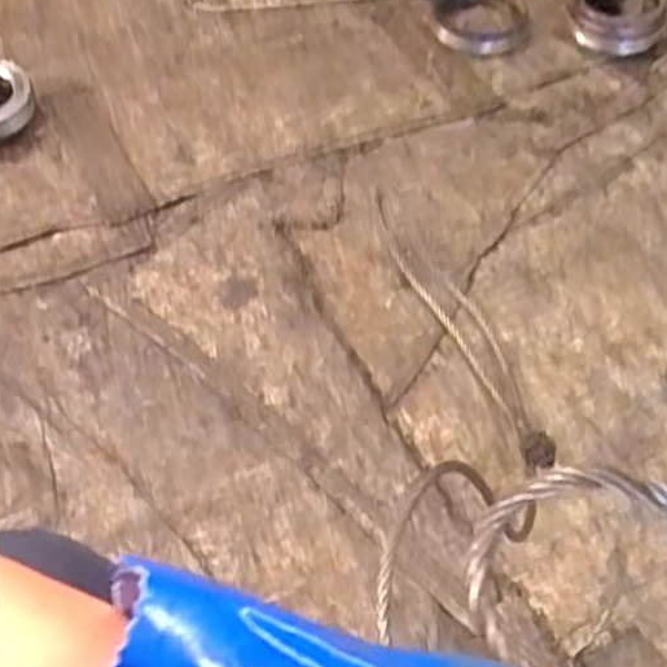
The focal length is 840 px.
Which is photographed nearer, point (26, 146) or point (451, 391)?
point (451, 391)

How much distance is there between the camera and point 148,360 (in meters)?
0.99

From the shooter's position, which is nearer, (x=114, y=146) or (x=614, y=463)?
(x=614, y=463)

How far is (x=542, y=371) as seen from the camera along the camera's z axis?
98.9 centimetres

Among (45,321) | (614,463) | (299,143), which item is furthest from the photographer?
(299,143)

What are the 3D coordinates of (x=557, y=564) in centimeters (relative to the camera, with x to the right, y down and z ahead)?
(22.8, 23.5, 85.7)

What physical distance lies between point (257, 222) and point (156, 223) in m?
0.13

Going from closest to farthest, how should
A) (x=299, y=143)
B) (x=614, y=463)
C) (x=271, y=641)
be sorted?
(x=271, y=641) < (x=614, y=463) < (x=299, y=143)

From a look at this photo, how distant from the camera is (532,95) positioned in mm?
1260

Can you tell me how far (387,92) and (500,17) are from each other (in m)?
0.23

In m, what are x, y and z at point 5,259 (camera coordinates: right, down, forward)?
(-0.431, -0.097, 1.099)

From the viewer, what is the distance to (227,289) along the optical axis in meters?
1.07

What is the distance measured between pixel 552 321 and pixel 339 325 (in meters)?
0.26

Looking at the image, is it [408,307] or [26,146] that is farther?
[26,146]

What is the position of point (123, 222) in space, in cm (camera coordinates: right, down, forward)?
(-27.8, -14.7, 111.7)

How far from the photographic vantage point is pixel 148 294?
104.2cm

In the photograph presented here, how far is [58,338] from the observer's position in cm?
101.1

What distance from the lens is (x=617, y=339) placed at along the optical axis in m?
1.02

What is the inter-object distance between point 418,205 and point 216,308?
1.018ft

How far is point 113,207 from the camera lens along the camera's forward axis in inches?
45.15

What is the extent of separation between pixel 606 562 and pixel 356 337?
369mm

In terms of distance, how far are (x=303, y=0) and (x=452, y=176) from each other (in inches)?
17.42

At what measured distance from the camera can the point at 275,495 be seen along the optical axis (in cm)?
89.3
